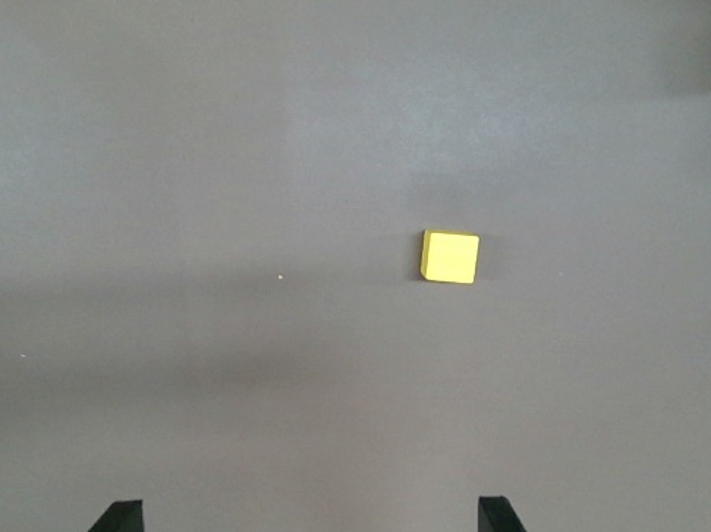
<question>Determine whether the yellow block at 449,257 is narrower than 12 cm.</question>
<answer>Yes</answer>
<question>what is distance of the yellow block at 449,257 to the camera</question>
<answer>Roughly 58.1 cm</answer>
